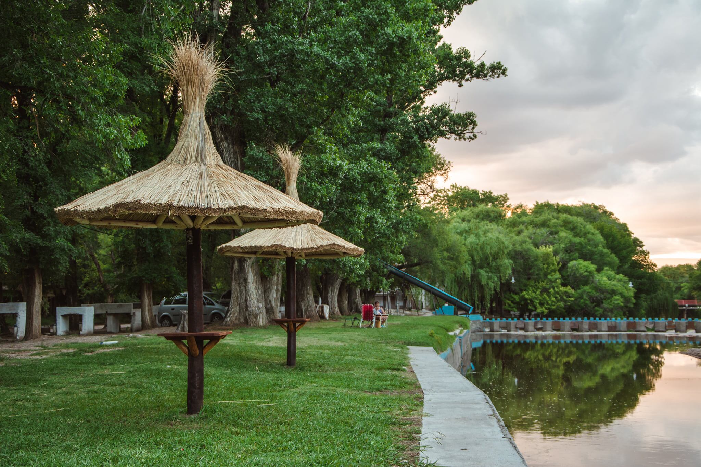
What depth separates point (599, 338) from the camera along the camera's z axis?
3728 cm

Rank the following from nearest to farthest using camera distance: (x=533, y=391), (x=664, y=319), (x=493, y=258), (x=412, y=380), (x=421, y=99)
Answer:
(x=412, y=380)
(x=533, y=391)
(x=421, y=99)
(x=493, y=258)
(x=664, y=319)

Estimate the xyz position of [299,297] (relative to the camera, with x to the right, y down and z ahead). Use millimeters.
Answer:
(-2455, 3087, 28172)

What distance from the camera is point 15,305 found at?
1767cm

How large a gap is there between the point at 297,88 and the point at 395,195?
8247 mm

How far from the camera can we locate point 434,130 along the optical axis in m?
24.8

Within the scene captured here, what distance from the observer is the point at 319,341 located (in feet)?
53.2

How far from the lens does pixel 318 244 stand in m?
10.4

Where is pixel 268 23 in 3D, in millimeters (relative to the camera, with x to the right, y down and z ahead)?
(-2457, -6284, 17531)

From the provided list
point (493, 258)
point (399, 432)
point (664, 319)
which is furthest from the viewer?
point (664, 319)

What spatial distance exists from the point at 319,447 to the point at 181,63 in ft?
14.8

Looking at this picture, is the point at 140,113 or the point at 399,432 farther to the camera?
the point at 140,113

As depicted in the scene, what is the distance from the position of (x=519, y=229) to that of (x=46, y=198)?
5066 cm

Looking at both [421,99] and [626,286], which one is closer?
[421,99]

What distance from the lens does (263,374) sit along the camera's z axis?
961 cm

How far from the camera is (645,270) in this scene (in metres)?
61.6

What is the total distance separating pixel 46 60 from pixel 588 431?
1139 cm

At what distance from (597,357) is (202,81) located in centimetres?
2423

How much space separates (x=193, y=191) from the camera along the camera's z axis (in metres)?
6.07

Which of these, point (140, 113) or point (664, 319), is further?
point (664, 319)

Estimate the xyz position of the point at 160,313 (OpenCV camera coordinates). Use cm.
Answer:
(-845, 357, 2614)

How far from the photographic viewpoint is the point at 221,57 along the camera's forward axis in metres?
19.3

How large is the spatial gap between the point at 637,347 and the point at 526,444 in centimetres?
2549
